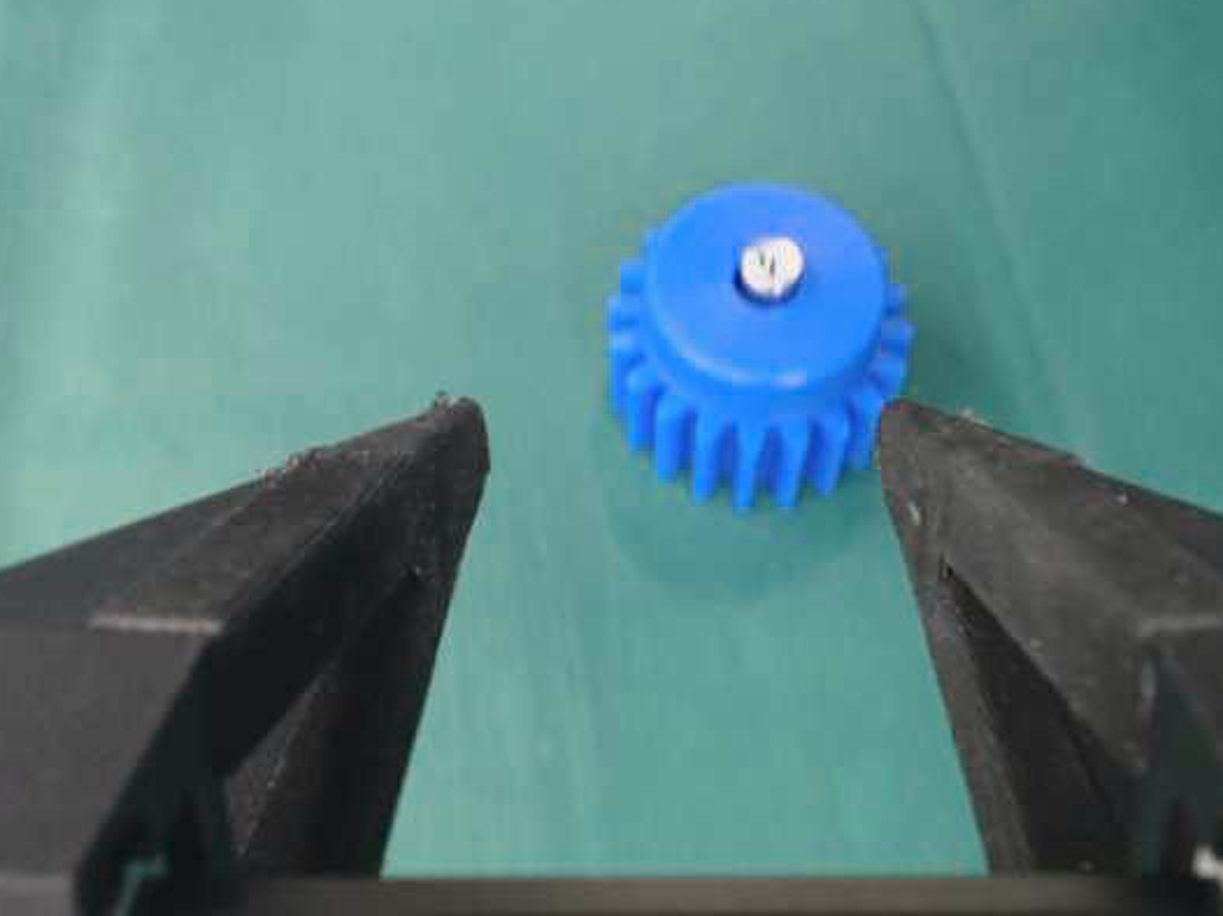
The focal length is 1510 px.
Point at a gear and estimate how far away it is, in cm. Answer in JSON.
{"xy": [759, 335], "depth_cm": 29.8}
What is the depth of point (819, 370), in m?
0.295
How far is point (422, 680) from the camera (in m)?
0.138
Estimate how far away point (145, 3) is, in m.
0.395
